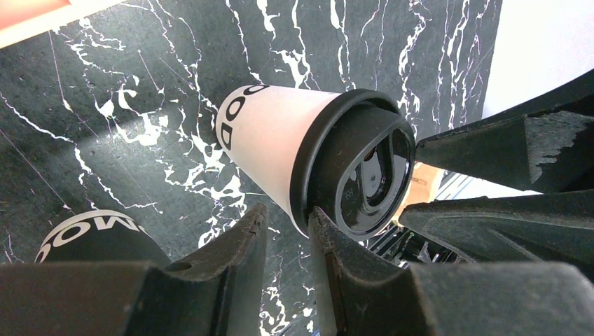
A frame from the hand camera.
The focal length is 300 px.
As far as I can tell, the cup near (x=270, y=143) is 16.1 cm from the camera.
The nearer to the camera, of the surface at (x=286, y=230) and the surface at (x=408, y=155), is the surface at (x=408, y=155).
The camera sees the surface at (x=394, y=245) at a depth of 51.4 cm.
